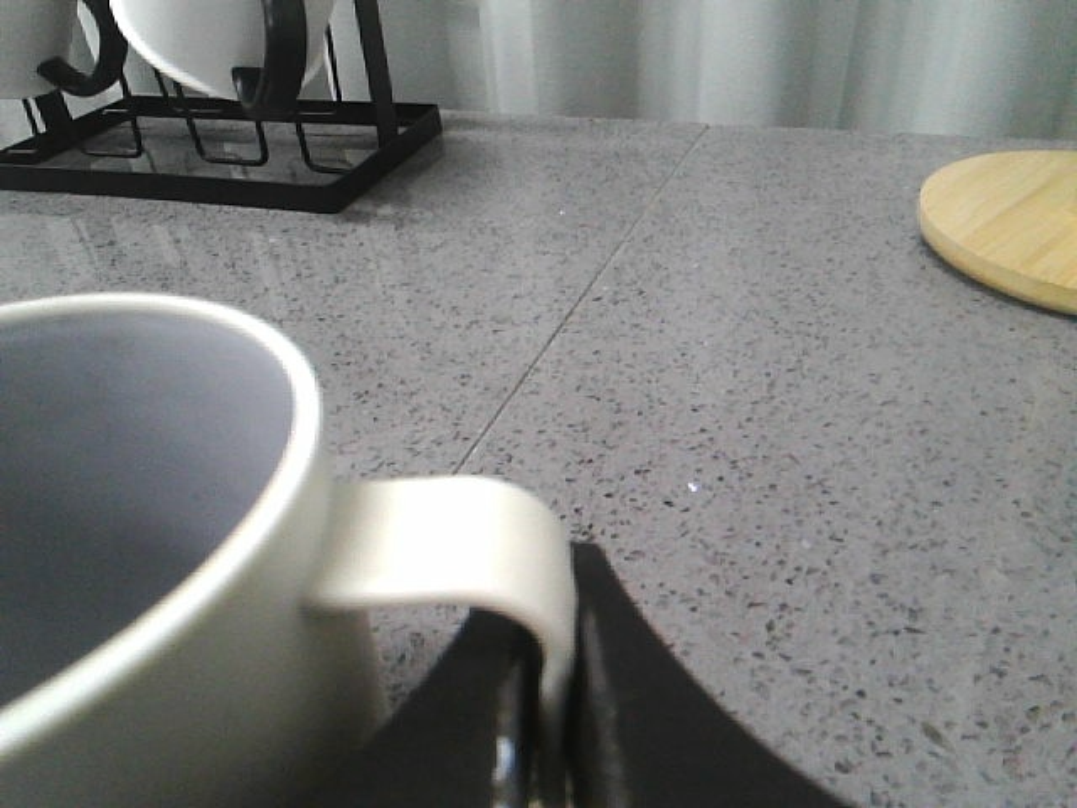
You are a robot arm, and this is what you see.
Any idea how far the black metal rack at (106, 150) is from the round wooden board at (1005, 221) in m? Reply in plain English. It comes to 0.463 m.
